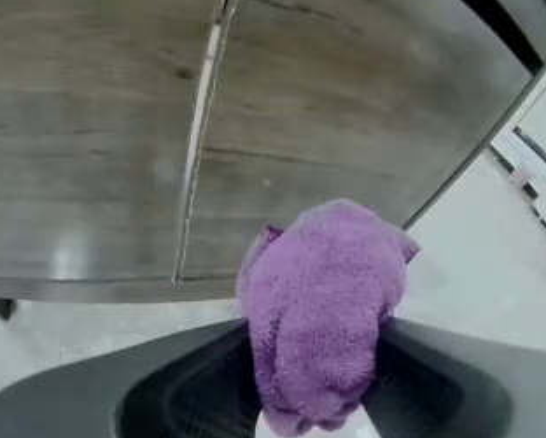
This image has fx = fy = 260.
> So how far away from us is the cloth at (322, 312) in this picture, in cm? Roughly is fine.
7 cm
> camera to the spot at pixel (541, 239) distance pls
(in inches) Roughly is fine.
65 in
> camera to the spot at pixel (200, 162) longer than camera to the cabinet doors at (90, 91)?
Yes
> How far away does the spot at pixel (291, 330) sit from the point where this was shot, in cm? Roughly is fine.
7 cm
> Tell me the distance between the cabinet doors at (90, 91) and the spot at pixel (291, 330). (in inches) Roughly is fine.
8 in
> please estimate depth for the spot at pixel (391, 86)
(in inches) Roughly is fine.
8 in
